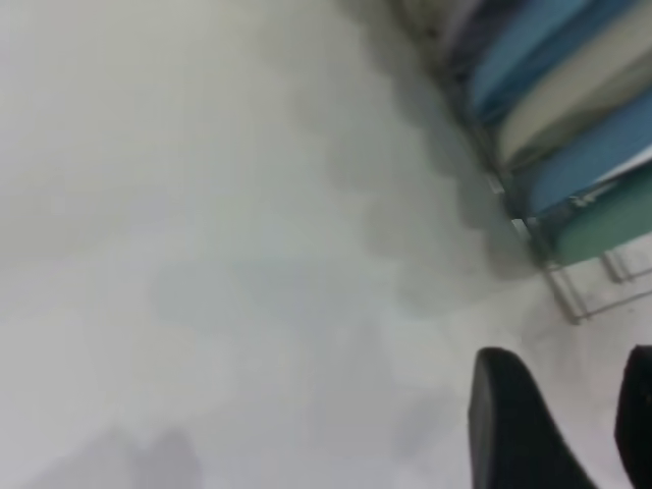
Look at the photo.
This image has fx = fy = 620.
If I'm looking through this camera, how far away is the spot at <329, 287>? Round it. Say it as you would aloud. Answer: Thirty centimetres
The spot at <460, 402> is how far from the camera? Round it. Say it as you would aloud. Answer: Thirty-three centimetres
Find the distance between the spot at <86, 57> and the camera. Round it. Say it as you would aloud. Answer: Twenty-six centimetres
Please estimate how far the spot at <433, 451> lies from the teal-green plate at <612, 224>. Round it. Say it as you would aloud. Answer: Sixteen centimetres
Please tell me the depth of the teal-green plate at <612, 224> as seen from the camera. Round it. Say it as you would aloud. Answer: Thirty-five centimetres
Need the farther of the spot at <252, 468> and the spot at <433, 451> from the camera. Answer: The spot at <433, 451>
